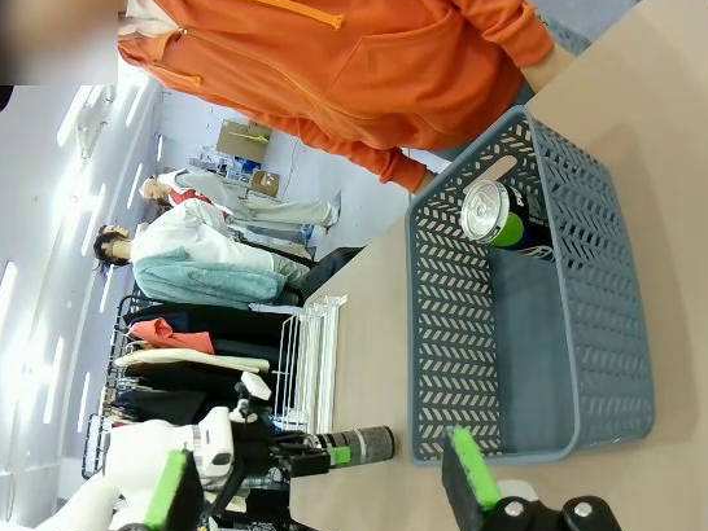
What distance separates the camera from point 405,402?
0.726 meters

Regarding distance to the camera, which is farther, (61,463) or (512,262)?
(61,463)

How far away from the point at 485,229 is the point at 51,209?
4119 millimetres

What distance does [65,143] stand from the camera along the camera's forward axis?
3535 mm

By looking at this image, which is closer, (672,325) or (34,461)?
(672,325)

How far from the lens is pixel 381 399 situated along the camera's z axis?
2.632ft

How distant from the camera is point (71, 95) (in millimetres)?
3470

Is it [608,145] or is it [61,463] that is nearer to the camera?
[608,145]

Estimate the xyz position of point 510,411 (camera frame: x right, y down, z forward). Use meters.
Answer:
(0.178, 0.163, 0.493)

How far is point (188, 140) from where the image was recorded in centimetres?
551.5

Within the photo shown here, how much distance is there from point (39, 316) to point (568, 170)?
422.7cm

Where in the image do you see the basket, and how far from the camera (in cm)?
(448, 319), 52.2 cm

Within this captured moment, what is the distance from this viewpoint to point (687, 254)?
33.2cm

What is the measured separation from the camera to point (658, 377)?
336 millimetres

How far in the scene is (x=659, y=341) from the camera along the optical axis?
344mm

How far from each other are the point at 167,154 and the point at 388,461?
5.643 metres

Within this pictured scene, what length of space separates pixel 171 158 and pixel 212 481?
5657 mm

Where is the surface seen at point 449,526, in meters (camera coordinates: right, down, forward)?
(0.128, 0.337, 0.537)
